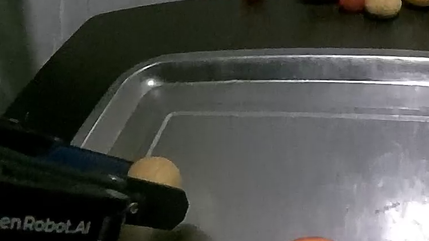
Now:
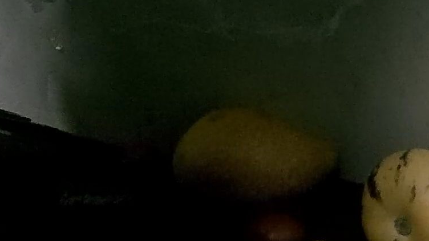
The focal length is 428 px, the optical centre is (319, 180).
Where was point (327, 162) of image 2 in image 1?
out of view
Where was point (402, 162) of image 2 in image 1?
out of view
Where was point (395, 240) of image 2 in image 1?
out of view
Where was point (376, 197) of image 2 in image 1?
out of view
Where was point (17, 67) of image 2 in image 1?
out of view
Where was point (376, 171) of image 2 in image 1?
out of view
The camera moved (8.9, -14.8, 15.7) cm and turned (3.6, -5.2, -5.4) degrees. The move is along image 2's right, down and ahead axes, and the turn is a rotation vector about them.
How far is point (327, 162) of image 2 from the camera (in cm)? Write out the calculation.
Same point in image 1: out of view, so can't triangulate
Estimated depth ≈ 18.9 cm
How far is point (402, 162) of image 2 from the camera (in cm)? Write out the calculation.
Same point in image 1: out of view, so can't triangulate
Estimated depth ≈ 15.1 cm
